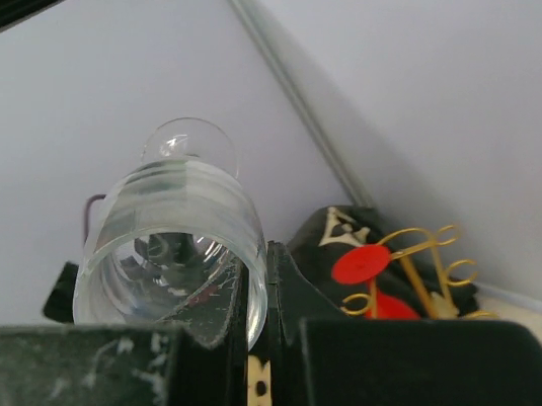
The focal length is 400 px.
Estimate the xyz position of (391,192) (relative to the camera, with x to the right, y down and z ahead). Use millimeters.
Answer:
(269, -23, 884)

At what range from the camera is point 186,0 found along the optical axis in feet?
2.675

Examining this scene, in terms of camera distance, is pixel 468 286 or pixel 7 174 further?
pixel 468 286

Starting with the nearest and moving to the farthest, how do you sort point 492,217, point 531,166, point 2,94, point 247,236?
point 247,236 → point 531,166 → point 492,217 → point 2,94

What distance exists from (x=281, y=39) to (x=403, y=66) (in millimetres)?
331

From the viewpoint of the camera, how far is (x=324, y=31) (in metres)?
0.725

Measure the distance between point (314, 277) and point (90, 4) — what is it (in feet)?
2.240

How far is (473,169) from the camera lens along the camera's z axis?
63.6 centimetres

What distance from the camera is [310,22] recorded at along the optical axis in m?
0.743

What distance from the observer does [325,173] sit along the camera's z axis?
948mm

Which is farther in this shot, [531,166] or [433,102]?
[433,102]

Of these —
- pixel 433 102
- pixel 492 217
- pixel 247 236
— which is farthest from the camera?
pixel 492 217

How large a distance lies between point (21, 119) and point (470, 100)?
2.521 ft

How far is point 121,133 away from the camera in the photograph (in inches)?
31.10

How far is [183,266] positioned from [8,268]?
2.471 ft

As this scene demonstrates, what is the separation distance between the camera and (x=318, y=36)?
2.457ft

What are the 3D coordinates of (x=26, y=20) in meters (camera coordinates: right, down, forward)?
(-0.453, -0.338, 0.724)

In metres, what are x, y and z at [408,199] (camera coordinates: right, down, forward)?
(0.296, -0.007, 0.848)

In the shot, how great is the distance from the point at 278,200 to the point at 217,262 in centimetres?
76.2

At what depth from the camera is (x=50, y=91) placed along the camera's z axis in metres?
0.743

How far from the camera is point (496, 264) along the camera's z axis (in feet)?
2.428

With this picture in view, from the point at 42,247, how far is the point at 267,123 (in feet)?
1.717

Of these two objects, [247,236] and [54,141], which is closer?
[247,236]
